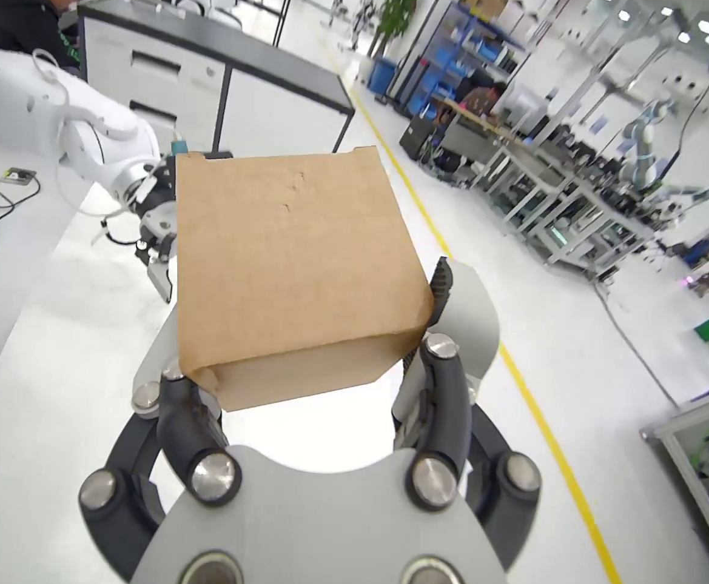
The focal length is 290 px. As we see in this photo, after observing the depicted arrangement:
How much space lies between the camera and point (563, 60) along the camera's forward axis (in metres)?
4.24

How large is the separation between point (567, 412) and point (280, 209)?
7.882 ft

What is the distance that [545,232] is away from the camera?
3.63 metres

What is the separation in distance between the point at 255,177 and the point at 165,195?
1.053 ft

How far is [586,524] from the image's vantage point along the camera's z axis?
4.695ft

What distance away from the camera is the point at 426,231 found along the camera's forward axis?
258.5cm

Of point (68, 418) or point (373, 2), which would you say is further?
point (373, 2)

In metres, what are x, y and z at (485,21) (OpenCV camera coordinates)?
(1.871, -3.824, 3.886)

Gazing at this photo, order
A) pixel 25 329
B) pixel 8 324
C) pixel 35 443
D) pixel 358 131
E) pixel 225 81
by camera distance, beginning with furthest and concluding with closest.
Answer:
pixel 358 131 > pixel 8 324 > pixel 225 81 > pixel 25 329 > pixel 35 443

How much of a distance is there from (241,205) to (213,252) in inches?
0.81

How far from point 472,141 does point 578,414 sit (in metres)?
3.32

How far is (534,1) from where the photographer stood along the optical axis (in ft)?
13.76

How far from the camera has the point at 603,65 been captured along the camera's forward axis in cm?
328.6

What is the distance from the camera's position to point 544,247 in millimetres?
3932

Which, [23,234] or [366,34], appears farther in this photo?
[366,34]

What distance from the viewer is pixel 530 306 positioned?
262.8 cm

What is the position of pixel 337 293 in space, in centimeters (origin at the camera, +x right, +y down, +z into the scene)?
(-0.7, 0.1, 9.4)

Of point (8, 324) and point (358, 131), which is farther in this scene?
point (358, 131)

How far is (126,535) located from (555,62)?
6.42 meters

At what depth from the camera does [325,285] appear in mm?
94

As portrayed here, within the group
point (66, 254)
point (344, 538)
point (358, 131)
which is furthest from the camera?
point (358, 131)

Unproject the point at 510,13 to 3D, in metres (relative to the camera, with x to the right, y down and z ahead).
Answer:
(2.255, -3.969, 3.881)

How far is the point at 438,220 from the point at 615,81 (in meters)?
3.25
